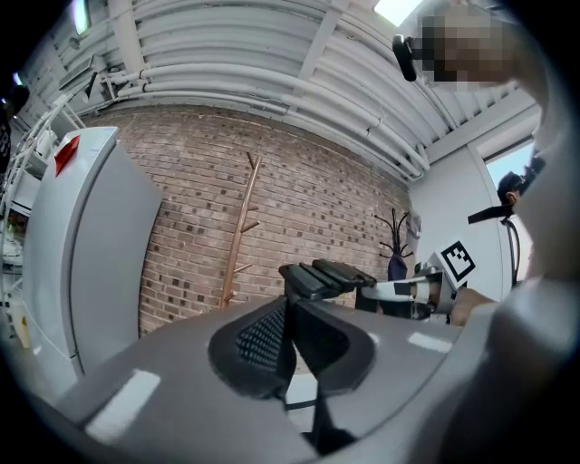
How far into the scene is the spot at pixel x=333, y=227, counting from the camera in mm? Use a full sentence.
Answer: Seen from the camera, the spot at pixel x=333, y=227 lies at a depth of 1053 mm.
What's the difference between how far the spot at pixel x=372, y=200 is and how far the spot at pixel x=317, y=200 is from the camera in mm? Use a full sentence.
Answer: How much farther the spot at pixel x=372, y=200 is than the spot at pixel x=317, y=200 from the camera: 212 mm.
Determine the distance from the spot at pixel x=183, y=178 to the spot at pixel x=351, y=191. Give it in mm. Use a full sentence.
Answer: The distance from the spot at pixel x=183, y=178 to the spot at pixel x=351, y=191 is 1394 mm.
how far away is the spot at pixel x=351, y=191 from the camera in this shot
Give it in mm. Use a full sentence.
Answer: Measured from the camera, the spot at pixel x=351, y=191 is 1196 mm away.
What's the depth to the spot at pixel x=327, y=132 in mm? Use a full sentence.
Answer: The distance from the camera to the spot at pixel x=327, y=132 is 1230 mm.
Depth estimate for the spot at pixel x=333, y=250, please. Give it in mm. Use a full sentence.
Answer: The distance between the camera and the spot at pixel x=333, y=250 comes out to 1015 mm.
